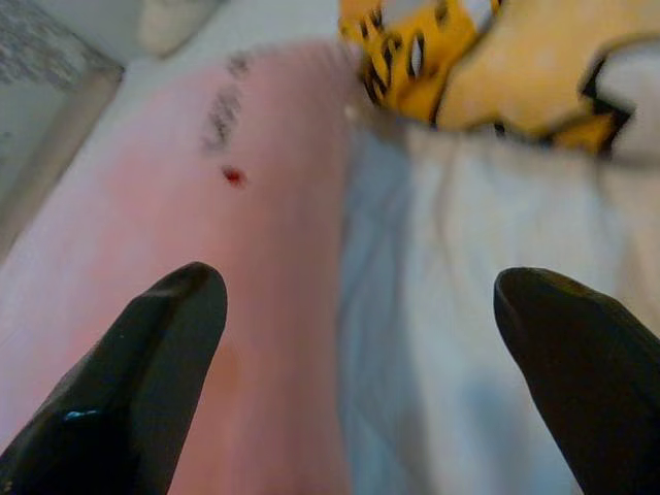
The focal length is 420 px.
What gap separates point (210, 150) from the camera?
221 mm

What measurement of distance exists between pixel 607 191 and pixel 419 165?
11.9 centimetres

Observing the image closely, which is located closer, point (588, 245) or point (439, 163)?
point (588, 245)

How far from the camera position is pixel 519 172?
0.733 ft

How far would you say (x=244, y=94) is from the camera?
0.816 ft

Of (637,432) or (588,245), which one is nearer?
(637,432)

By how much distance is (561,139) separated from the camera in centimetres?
20.2

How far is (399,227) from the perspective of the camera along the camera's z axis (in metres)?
0.27

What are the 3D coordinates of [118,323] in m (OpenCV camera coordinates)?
(-0.036, 0.014, 0.072)

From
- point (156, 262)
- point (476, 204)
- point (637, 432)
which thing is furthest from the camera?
point (476, 204)

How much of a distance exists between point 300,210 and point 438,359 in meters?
0.10

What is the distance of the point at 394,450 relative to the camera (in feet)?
0.63

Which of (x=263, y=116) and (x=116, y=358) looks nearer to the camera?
(x=116, y=358)

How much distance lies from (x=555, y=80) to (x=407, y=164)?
0.11m

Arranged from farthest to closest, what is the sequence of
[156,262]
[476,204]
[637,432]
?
[476,204]
[156,262]
[637,432]

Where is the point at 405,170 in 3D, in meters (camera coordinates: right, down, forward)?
(0.053, -0.050, 0.289)

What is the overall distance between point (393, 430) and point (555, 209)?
132 millimetres

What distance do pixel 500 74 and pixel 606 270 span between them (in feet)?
0.38

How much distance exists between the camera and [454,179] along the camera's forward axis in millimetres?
256

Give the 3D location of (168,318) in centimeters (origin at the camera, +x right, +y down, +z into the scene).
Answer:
(-2.8, 1.3, 7.3)

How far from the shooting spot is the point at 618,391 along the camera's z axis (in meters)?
0.07

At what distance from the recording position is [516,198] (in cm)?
22.2

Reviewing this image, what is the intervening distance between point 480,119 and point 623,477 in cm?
20.2
